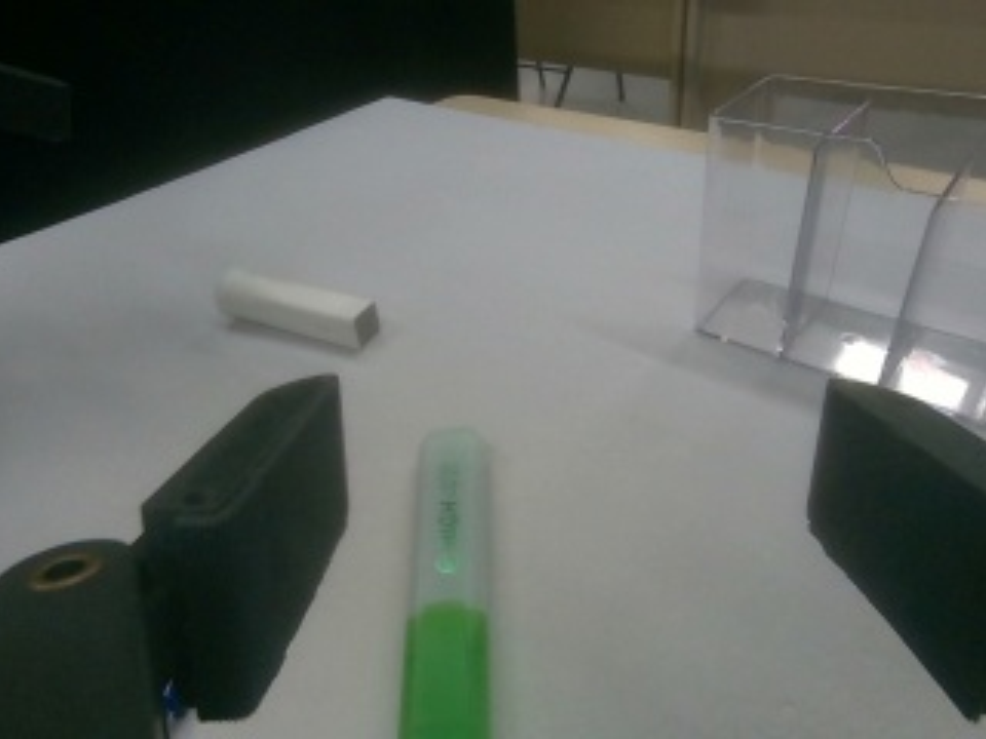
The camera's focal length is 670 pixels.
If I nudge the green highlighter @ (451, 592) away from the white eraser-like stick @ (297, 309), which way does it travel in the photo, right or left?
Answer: right
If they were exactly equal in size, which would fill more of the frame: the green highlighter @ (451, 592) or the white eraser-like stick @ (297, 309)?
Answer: the green highlighter
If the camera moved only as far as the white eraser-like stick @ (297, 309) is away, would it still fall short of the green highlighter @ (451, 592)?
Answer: no
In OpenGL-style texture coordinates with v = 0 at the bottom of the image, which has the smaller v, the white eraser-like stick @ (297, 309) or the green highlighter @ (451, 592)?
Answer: the green highlighter
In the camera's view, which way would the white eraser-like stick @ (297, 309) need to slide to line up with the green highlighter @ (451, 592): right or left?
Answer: right
